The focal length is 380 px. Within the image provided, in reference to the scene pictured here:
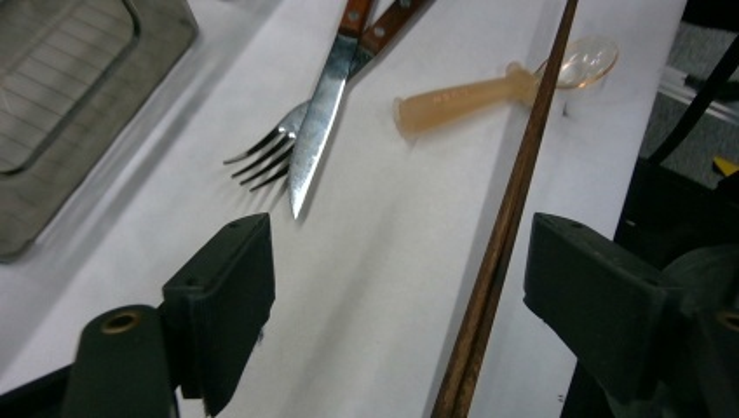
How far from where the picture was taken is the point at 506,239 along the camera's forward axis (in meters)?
0.183

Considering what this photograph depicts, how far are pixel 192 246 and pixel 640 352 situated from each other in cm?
16.9

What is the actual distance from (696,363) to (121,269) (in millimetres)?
197

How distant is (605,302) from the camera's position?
75mm

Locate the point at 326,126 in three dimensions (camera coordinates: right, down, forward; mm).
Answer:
(-22, -42, 193)

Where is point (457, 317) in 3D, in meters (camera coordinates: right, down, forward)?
(0.040, 0.050, 0.173)

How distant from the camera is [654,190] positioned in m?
0.307

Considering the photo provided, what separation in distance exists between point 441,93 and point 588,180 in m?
0.092

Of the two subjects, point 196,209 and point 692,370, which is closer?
point 692,370

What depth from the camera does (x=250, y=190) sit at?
185 mm

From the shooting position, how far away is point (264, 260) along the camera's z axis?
0.301ft

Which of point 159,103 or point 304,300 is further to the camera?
point 159,103

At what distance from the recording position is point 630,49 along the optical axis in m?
0.232

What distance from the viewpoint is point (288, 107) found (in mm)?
200

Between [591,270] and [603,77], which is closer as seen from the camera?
[591,270]

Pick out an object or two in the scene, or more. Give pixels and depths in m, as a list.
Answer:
- fork (265, 157): 0.189 m
- stick (513, 194): 0.189 m

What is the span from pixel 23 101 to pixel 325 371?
154 mm

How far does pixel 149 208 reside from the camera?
0.585 feet
